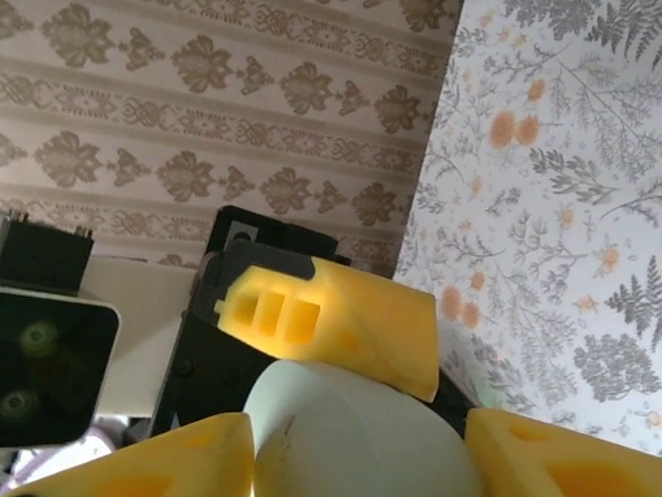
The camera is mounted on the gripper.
Q: How far away from the viewer does the spot at pixel (597, 220) sit (inches)? Format: JSON
A: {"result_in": 16.0}
Q: nearer the camera? the spot at pixel (350, 178) or the spot at pixel (567, 42)
Format: JSON
A: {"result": "spot at pixel (567, 42)"}
Q: What distance is the spot at pixel (446, 48) from the camera at (inches)? Format: JSON
A: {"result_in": 28.0}
